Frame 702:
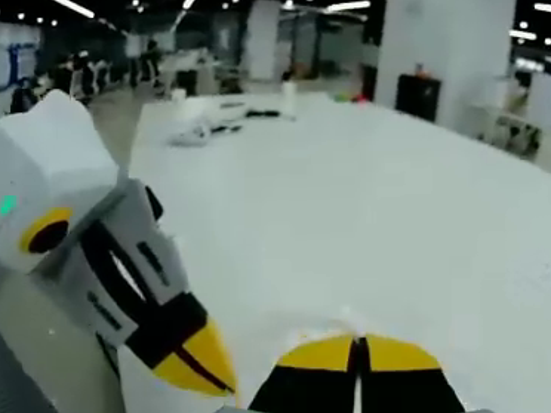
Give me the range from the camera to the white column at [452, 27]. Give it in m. 1.92 m
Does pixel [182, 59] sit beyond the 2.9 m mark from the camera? yes
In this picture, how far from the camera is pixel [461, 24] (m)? 1.89 m
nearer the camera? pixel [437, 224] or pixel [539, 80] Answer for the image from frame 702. pixel [437, 224]
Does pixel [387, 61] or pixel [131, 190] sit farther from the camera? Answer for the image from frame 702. pixel [387, 61]
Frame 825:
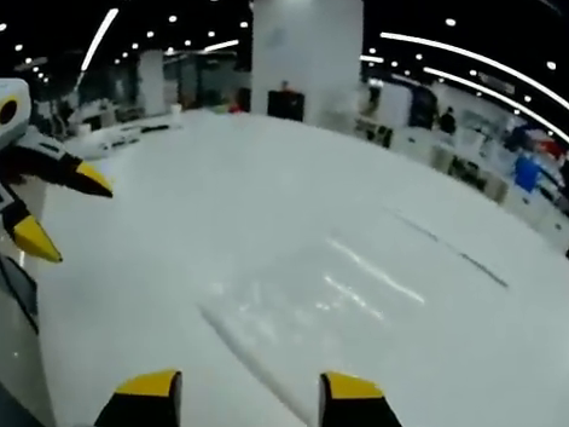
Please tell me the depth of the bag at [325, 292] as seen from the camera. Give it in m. 0.28 m
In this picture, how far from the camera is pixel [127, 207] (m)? 0.40 m
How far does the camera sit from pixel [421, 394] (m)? 0.17 m
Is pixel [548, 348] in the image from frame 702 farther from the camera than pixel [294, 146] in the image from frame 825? no
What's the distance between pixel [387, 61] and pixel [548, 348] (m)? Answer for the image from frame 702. 2.96 m
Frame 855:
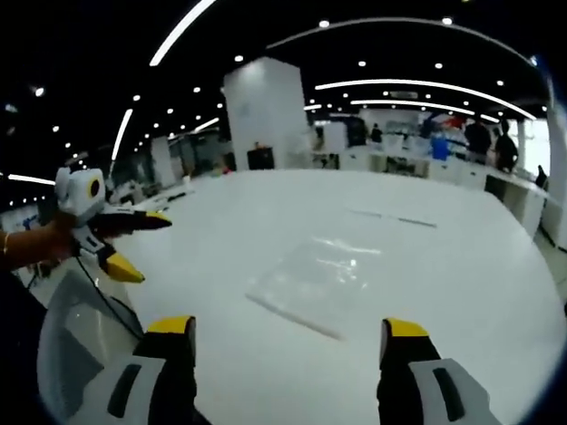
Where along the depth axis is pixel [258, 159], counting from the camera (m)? 2.63 m
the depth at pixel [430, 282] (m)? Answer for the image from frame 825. 0.31 m
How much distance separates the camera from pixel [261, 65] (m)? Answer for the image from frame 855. 2.24 m
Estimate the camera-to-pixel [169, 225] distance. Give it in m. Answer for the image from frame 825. 0.36 m
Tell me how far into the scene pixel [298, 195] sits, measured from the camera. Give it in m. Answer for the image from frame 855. 0.76 m
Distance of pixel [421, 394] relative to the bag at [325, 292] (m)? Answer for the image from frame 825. 0.16 m
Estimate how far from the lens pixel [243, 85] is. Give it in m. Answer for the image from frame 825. 4.40 m
